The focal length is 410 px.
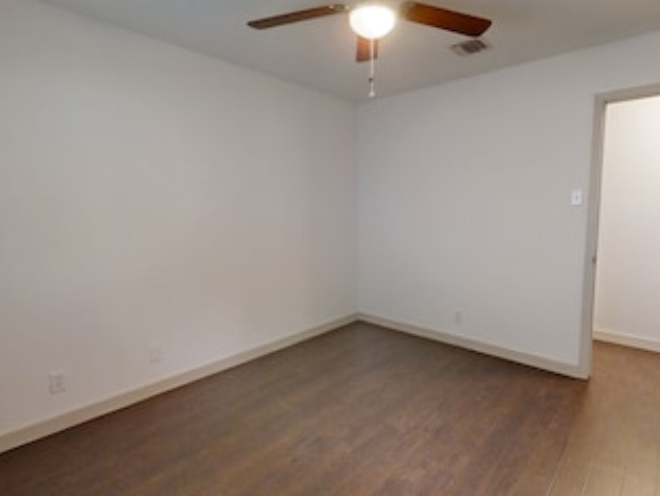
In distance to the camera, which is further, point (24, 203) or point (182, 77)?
point (182, 77)

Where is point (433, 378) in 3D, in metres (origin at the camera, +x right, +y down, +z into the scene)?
(0.79, 0.95, 2.97)

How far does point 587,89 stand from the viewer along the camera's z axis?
8.66ft

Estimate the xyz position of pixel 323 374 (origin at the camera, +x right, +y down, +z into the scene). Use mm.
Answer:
(-6, 935, 3126)

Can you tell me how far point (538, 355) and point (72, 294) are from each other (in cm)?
316

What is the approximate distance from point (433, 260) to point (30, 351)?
291 centimetres

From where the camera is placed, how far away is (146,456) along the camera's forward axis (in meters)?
2.24

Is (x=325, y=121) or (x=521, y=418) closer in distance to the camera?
(x=521, y=418)

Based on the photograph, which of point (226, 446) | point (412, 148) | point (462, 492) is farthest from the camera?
point (412, 148)

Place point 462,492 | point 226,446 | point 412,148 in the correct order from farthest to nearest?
point 412,148
point 226,446
point 462,492

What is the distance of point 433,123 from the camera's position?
3.56 m

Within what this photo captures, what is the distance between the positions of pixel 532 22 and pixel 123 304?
298 centimetres

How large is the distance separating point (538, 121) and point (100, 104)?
290cm

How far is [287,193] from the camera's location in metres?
3.62

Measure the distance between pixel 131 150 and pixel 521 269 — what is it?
2870mm

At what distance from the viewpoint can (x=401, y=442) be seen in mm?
2237

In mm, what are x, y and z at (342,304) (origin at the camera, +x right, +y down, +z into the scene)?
(183, 573, 4247)

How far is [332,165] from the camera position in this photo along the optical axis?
3971 millimetres

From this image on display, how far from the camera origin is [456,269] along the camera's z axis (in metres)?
3.57

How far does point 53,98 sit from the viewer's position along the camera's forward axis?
2.37 meters

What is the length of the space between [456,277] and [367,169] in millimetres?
1398

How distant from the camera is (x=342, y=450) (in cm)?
220

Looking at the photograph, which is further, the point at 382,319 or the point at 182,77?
the point at 382,319
